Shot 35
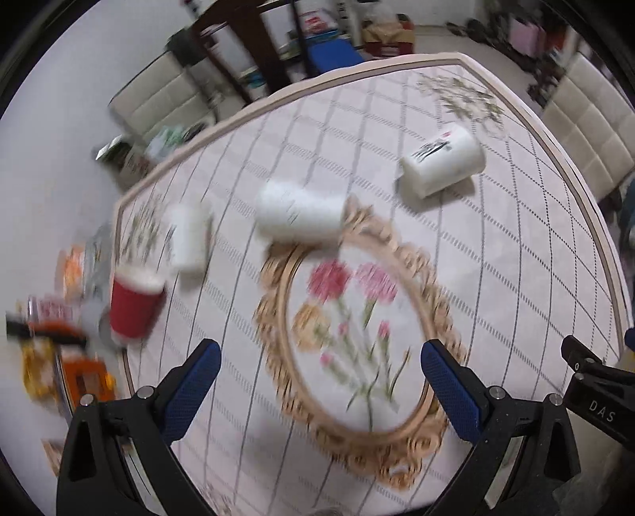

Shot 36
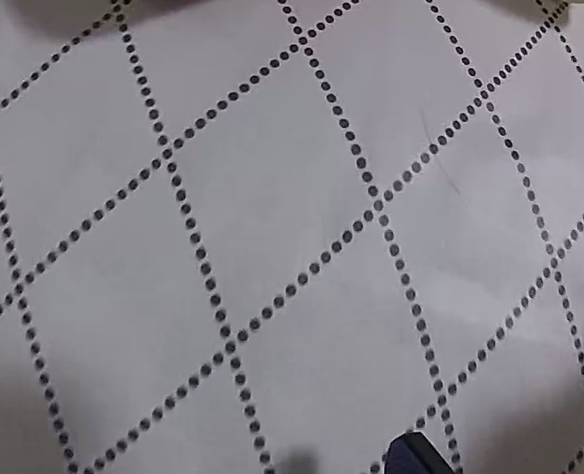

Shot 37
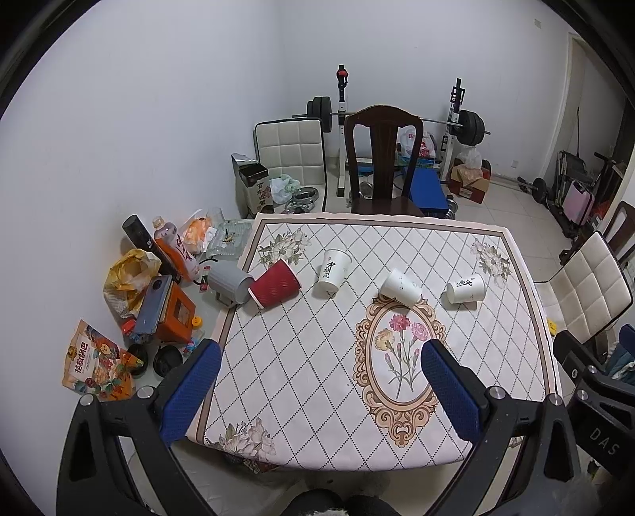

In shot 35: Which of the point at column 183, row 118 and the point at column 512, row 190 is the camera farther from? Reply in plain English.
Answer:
Measured from the camera, the farther of the point at column 183, row 118 and the point at column 512, row 190 is the point at column 183, row 118.
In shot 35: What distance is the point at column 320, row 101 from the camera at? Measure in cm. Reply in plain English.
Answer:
The range from the camera to the point at column 320, row 101 is 34.6 centimetres.
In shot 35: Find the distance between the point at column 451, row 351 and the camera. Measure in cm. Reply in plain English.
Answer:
The picture puts the point at column 451, row 351 at a depth of 22.3 centimetres.
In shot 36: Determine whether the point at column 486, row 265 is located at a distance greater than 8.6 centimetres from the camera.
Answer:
yes
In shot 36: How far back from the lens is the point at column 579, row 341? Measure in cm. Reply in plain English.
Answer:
The point at column 579, row 341 has a depth from the camera of 15.7 centimetres.
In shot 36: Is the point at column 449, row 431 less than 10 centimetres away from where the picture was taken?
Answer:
no
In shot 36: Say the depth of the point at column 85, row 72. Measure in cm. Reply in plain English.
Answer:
The range from the camera to the point at column 85, row 72 is 15.9 centimetres.
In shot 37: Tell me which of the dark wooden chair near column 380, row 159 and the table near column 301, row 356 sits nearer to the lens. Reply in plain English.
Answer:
Of the dark wooden chair near column 380, row 159 and the table near column 301, row 356, the shallower in depth is the table.
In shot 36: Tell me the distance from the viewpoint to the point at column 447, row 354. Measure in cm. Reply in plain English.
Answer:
Looking through the camera, the point at column 447, row 354 is about 15.1 centimetres away.
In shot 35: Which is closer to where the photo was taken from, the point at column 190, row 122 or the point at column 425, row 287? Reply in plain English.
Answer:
Of the point at column 190, row 122 and the point at column 425, row 287, the one in front from the camera's view is the point at column 425, row 287.
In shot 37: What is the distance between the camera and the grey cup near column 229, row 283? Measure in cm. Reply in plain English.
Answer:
The depth at the grey cup near column 229, row 283 is 54.4 centimetres.
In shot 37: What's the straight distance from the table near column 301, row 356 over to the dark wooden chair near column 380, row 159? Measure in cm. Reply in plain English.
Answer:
The distance of the table near column 301, row 356 from the dark wooden chair near column 380, row 159 is about 107.9 centimetres.
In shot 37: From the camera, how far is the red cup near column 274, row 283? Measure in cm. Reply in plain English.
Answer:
The estimated depth of the red cup near column 274, row 283 from the camera is 54.5 centimetres.
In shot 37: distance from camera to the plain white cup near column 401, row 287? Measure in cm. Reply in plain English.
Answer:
The estimated depth of the plain white cup near column 401, row 287 from the camera is 52.0 centimetres.
